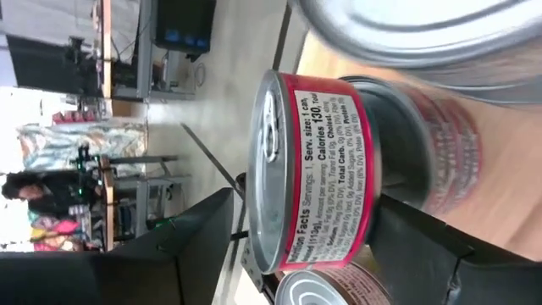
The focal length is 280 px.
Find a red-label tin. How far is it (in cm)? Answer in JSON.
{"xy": [318, 173], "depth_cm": 8.8}
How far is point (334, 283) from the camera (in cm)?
15.4
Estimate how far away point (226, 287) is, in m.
2.582
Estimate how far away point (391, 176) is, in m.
0.115
